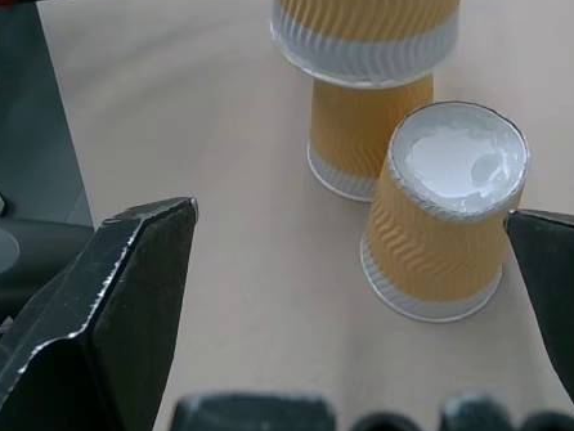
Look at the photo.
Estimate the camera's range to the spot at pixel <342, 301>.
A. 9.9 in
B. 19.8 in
A. 9.9 in
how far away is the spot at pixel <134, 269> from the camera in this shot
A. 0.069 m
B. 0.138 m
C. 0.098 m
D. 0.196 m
A. 0.069 m
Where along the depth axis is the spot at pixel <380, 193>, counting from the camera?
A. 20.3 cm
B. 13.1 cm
A. 20.3 cm
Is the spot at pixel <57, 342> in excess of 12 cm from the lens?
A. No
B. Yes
A. No
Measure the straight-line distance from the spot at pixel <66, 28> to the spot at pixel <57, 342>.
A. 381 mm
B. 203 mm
A. 381 mm
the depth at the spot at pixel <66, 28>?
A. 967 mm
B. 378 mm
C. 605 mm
B. 378 mm
